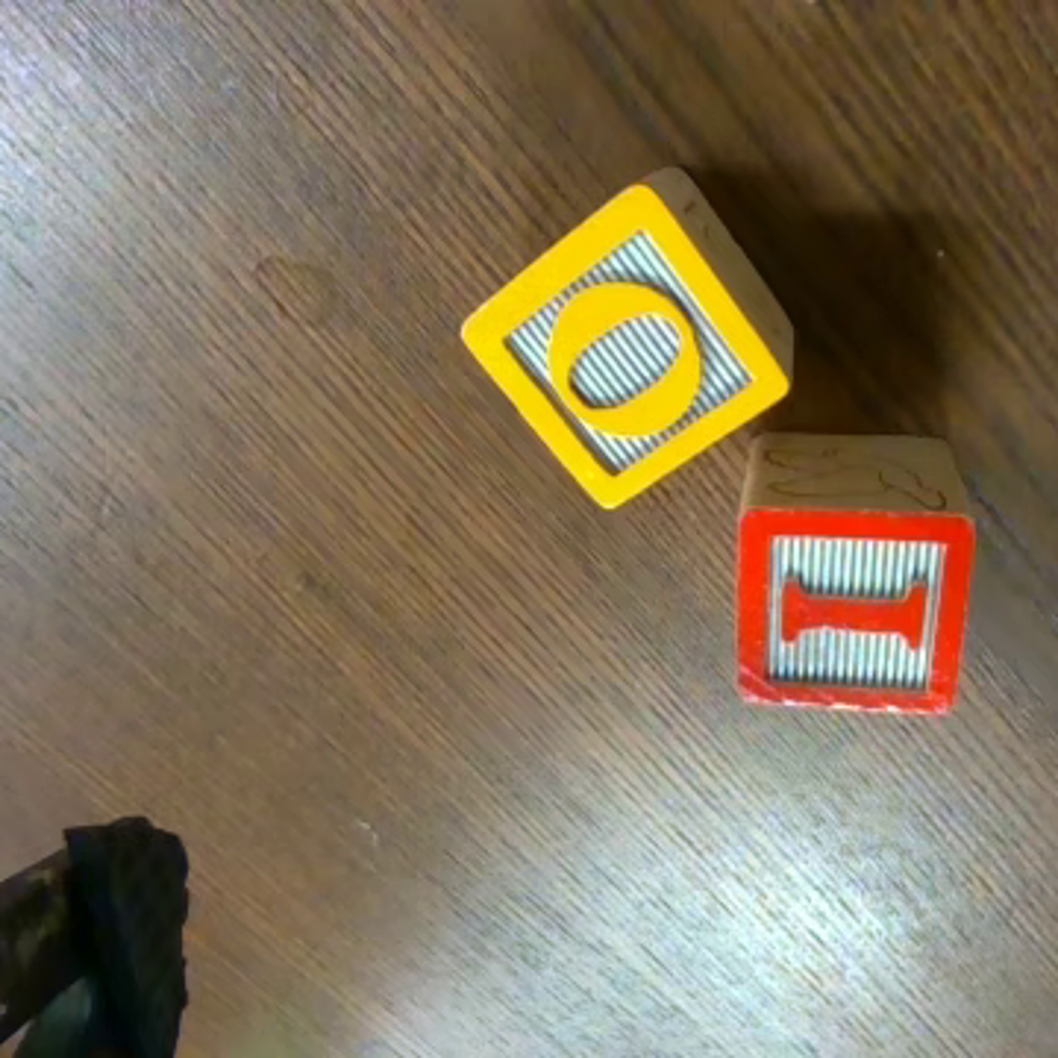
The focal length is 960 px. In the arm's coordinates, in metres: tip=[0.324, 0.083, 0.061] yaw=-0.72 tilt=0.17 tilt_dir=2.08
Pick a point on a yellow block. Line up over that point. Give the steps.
Yellow block: at (674, 280)
Going straight down, the gripper lands at: (715, 568)
Gap right in the image ≈ -0.004 m
Gap up in the image ≈ 0.052 m
Image right, in the arm's axes = (cos(yaw), sin(yaw)) = (cos(-0.72), sin(-0.72)) = (0.752, -0.659)
Image up, in the arm's axes = (-sin(yaw), cos(yaw)) = (0.659, 0.752)
Move = gap right × image right + gap up × image up = -0.004 × (0.752, -0.659) + 0.052 × (0.659, 0.752) = (0.031, 0.042) m
New position = tip + move = (0.324, 0.083) + (0.031, 0.042) = (0.355, 0.125) m
Length of the move = √(0.031² + 0.042²) = 0.052 m
Lined up already (within 0.02 m)? 0.052 ≥ 0.02, so no
